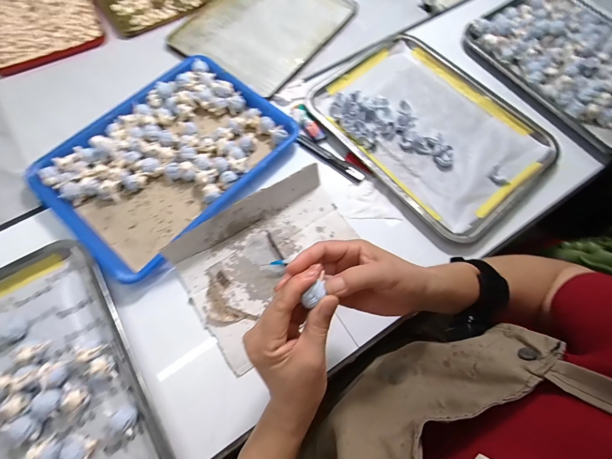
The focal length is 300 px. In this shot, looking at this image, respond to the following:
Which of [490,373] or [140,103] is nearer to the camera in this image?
[490,373]

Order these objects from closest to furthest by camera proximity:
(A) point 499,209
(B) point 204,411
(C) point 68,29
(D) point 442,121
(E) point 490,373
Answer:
(E) point 490,373 → (B) point 204,411 → (A) point 499,209 → (D) point 442,121 → (C) point 68,29

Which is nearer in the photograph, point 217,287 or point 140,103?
point 217,287

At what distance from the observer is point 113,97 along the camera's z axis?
51.8 centimetres

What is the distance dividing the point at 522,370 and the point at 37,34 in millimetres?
823

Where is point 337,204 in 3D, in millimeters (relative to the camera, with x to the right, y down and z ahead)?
(46, -36, 449)

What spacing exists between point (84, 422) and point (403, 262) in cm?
39.1

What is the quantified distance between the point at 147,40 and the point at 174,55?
5.9 cm

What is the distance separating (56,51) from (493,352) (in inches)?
30.73

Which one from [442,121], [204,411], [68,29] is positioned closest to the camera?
[204,411]

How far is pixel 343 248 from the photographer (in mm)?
288

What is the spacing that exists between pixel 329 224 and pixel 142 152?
294mm

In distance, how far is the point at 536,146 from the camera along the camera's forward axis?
440mm

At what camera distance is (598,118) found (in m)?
0.426

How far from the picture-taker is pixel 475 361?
0.262 metres

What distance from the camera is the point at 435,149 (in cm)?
45.8

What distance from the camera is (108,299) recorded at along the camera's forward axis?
373 mm

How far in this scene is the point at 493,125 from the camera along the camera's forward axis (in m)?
0.469

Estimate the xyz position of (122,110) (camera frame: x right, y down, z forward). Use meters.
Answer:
(-0.276, -0.178, 0.457)

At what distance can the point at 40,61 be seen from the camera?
1.732 feet

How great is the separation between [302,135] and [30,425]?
19.03 inches

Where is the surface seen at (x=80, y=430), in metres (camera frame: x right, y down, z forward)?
(-0.247, 0.221, 0.335)

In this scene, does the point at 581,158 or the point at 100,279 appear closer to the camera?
the point at 100,279
